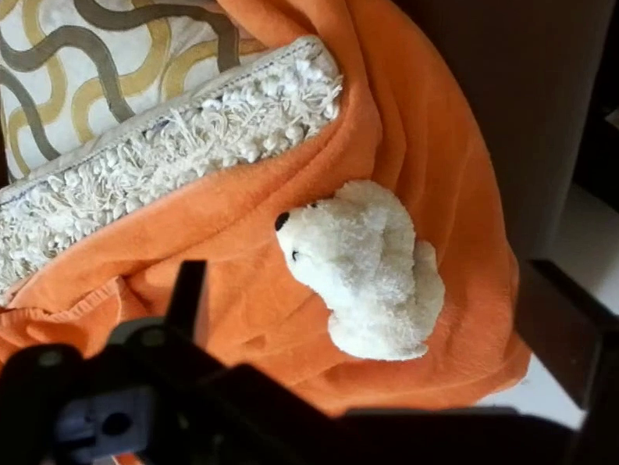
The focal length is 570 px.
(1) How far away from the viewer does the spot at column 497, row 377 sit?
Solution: 64.0 cm
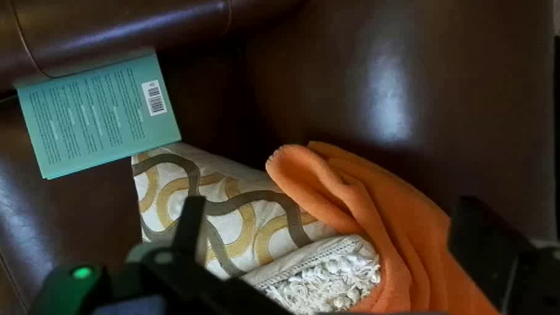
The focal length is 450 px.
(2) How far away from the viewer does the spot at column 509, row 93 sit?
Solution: 57.2 cm
